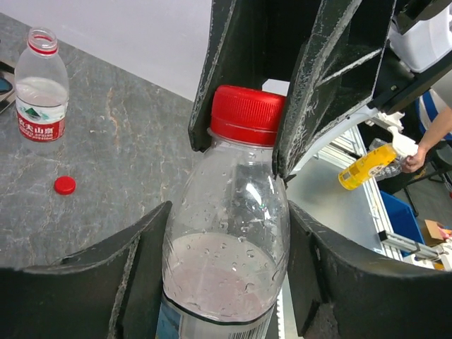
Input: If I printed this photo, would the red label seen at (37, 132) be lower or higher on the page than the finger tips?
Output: The red label seen at (37, 132) is higher in the photo.
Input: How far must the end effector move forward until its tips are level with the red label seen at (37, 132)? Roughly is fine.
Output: About 24 cm.
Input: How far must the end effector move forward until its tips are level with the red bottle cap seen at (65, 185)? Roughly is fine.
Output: About 20 cm.
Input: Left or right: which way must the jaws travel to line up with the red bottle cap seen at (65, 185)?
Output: For the red bottle cap seen at (65, 185), it's left.
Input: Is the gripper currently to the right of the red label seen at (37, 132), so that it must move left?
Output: yes
